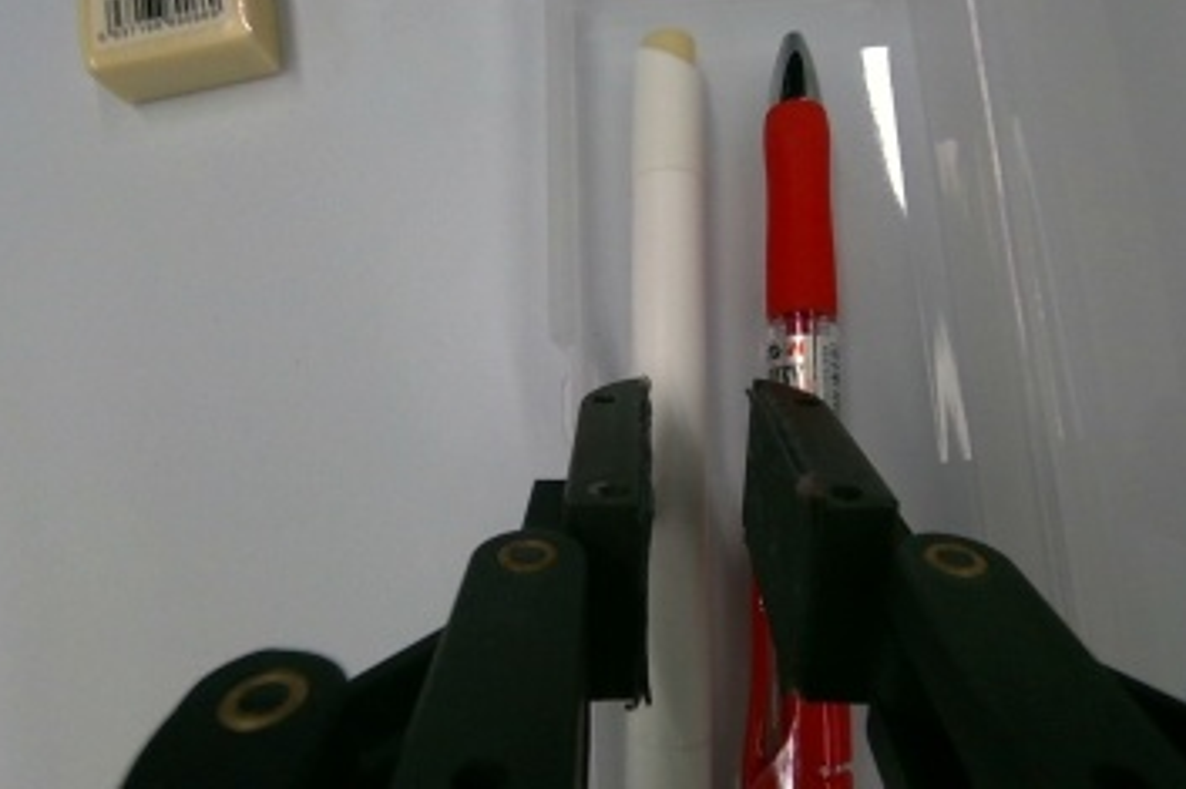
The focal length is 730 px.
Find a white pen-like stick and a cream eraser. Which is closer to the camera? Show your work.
White pen-like stick: at (666, 730), depth: about 8.6 cm
Cream eraser: at (176, 38), depth: about 13.7 cm
Comparison: 8.6 < 13.7
Answer: white pen-like stick
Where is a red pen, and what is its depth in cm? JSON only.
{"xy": [794, 730], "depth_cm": 9.0}
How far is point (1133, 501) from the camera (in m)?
0.121
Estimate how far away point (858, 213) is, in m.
0.134
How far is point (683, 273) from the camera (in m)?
0.097
